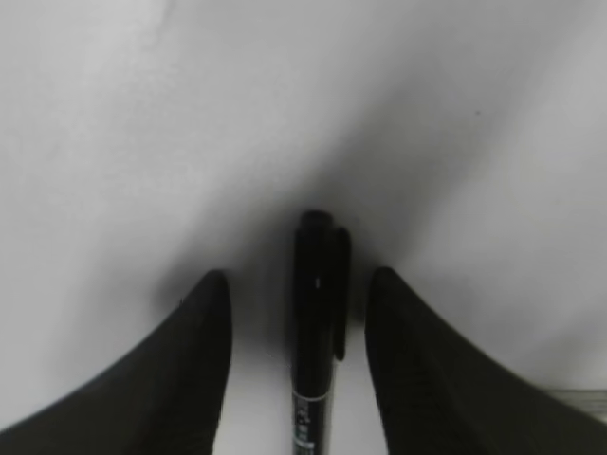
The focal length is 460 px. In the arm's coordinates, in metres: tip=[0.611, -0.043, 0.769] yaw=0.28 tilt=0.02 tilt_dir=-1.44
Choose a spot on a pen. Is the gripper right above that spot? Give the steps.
Pen: at (315, 321)
Spot straight below the gripper: (300, 307)
Offset right in the picture ≈ 0.003 m
Offset up in the picture ≈ 0.001 m
Picture right, in the arm's axes = (cos(yaw), sin(yaw)) = (cos(0.28), sin(0.28)) = (0.961, 0.276)
Picture up, in the arm's axes = (-sin(yaw), cos(yaw)) = (-0.276, 0.961)
Move = offset right × picture right + offset up × picture up = 0.003 × (0.961, 0.276) + 0.001 × (-0.276, 0.961) = (0.003, 0.002) m
Target = tip + move = (0.611, -0.043) + (0.003, 0.002) = (0.614, -0.041) m
Length of the move = √(0.003² + 0.002²) = 0.004 m
Lined up (within 0.02 m)? 0.004 < 0.02, so yes
